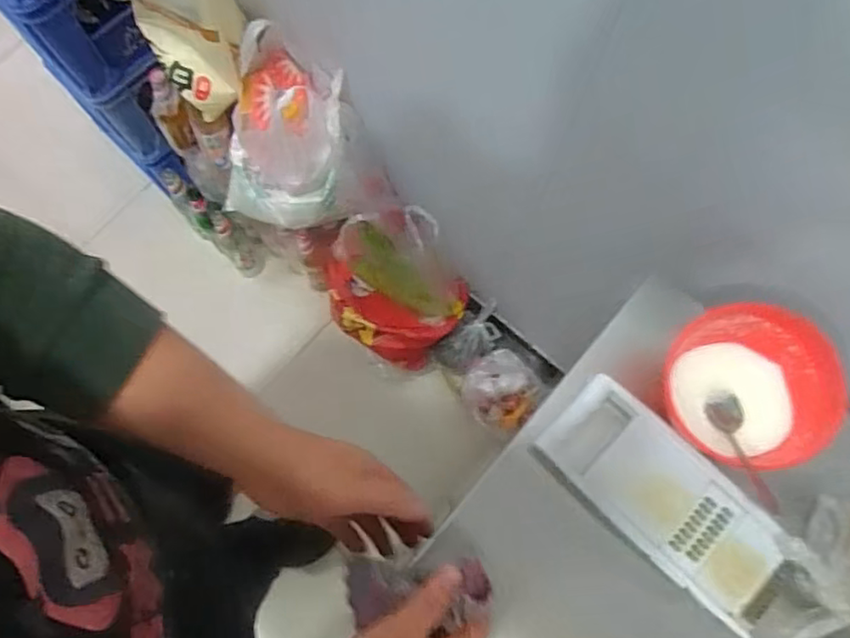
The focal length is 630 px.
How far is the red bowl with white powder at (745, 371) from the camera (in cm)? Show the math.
Endpoints: (661, 386), (848, 387)
Real size ~ 17.2 cm
Size in the image = sqrt((848 - 661)**2 + (387 - 386)**2) = 187 px
Distance = focal length * real size / size in the image = 630 * 17.2 / 187 = 57.9 cm
